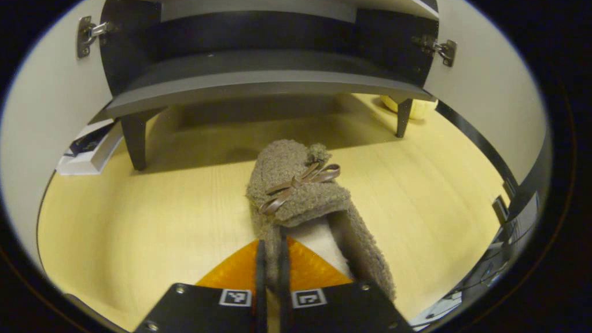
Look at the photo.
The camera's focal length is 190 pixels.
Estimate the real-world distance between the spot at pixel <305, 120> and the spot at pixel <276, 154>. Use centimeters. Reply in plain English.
Taking depth into account, the spot at pixel <305, 120> and the spot at pixel <276, 154> are 12 centimeters apart.
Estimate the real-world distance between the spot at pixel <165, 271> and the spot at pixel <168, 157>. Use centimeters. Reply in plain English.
Taking depth into account, the spot at pixel <165, 271> and the spot at pixel <168, 157> are 14 centimeters apart.
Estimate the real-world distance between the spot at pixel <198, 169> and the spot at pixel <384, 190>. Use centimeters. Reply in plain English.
Taking depth into account, the spot at pixel <198, 169> and the spot at pixel <384, 190> are 19 centimeters apart.
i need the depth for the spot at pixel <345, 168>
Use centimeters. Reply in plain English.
Along the camera's viewing axis, the spot at pixel <345, 168> is 19 centimeters out.
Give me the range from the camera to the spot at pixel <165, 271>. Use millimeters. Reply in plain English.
From where the picture was taken, the spot at pixel <165, 271> is about 95 millimeters away.
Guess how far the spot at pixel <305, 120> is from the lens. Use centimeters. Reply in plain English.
The estimated depth of the spot at pixel <305, 120> from the camera is 25 centimeters.
